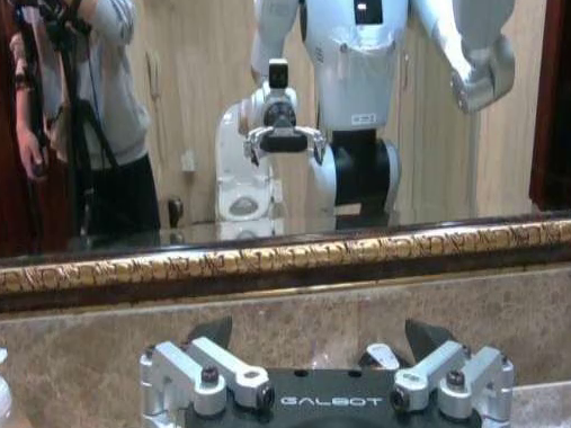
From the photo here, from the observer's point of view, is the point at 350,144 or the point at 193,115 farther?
the point at 193,115

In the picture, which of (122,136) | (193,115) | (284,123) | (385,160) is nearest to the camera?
(284,123)

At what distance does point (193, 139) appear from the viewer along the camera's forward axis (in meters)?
1.733

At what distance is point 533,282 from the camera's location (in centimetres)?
35.7

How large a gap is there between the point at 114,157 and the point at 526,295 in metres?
0.816

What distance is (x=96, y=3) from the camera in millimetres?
724

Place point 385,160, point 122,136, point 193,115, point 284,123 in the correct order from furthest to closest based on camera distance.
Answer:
point 193,115 → point 122,136 → point 385,160 → point 284,123

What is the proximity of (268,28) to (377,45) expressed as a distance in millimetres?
164

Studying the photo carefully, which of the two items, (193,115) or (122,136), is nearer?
(122,136)

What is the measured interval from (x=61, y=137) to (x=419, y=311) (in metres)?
0.811

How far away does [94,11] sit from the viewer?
0.727 m

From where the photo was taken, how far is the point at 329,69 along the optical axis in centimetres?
50.4

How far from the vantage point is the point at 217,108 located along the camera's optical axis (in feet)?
5.611

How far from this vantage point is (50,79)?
0.809 m

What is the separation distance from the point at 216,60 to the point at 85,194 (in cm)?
97.6

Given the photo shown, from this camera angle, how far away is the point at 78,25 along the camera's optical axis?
751mm

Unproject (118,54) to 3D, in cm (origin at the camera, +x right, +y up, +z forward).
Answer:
(-36.5, 26.3, 80.5)

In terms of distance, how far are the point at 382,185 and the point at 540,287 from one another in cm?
23.5

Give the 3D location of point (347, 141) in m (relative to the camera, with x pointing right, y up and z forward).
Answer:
(0.089, 0.079, 0.522)

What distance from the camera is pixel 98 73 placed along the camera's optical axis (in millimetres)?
804

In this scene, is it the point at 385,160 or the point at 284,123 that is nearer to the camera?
the point at 284,123

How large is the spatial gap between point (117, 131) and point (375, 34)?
24.02 inches

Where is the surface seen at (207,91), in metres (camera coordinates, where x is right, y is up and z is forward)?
(-0.363, 0.430, 1.704)
